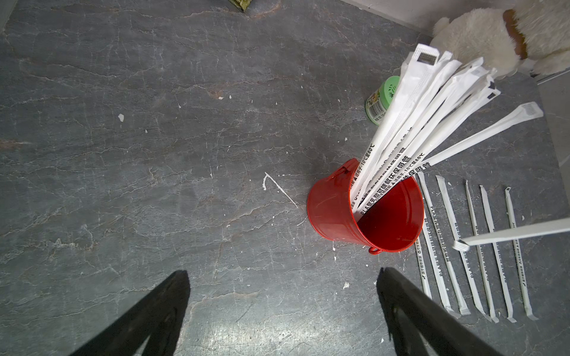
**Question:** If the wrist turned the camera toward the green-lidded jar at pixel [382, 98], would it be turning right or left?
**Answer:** Right

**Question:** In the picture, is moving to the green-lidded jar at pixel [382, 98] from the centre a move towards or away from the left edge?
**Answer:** Away from

